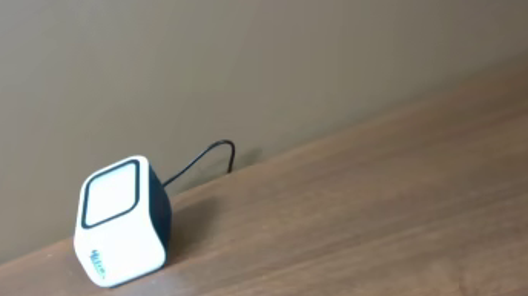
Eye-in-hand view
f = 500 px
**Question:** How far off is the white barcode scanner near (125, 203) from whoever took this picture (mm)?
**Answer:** Approximately 521 mm.

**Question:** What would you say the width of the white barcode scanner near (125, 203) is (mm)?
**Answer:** Approximately 109 mm.

